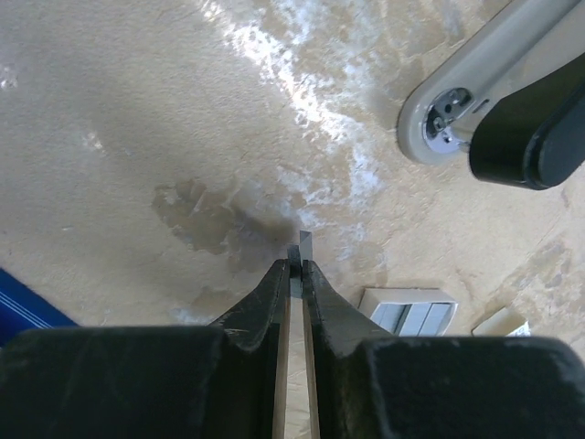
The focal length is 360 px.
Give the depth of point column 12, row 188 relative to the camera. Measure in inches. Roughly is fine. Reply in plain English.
The range from the camera to point column 12, row 188 is 5 inches.

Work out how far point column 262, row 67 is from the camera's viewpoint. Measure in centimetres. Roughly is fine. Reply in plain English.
Point column 262, row 67 lies at roughly 13 centimetres from the camera.

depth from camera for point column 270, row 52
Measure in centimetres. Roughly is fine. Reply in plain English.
The distance between the lens and point column 270, row 52 is 13 centimetres.

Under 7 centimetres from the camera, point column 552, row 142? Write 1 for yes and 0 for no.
0

